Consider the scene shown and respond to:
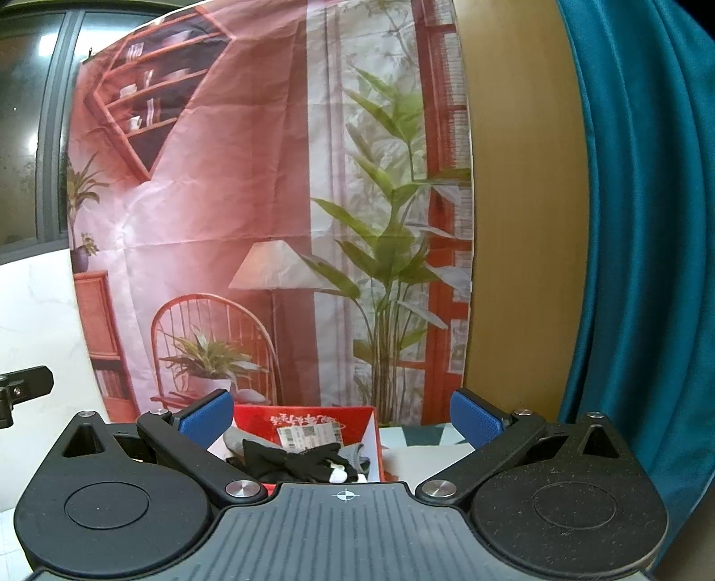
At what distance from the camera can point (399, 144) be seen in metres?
0.715

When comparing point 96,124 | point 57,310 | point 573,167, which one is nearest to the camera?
point 573,167

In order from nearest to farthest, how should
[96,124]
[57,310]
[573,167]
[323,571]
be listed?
[323,571], [573,167], [96,124], [57,310]

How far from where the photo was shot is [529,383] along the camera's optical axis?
2.452ft

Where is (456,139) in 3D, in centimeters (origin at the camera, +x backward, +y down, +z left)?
(-69.6, -41.8, -27.1)

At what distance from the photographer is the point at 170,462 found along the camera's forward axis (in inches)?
2.62

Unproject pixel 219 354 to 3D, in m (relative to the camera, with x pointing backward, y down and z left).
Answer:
(-0.909, 0.118, 0.355)

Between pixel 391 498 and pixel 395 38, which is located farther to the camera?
pixel 395 38

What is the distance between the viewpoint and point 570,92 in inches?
21.34

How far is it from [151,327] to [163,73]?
781 mm

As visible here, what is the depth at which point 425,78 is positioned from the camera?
65.9 cm

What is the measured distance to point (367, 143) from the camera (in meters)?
0.722

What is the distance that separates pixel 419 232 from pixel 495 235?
18.7cm

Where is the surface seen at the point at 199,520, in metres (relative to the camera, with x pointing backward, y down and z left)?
(-0.045, 0.035, 0.025)

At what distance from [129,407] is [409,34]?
1468mm

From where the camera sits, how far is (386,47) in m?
0.640

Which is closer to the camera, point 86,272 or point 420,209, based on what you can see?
point 420,209

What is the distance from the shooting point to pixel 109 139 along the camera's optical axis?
756 mm

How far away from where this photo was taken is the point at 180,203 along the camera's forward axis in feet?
2.613

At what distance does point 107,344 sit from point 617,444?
1256 millimetres

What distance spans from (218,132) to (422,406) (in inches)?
36.42

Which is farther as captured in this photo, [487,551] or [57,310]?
[57,310]

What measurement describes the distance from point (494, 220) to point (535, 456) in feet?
2.488
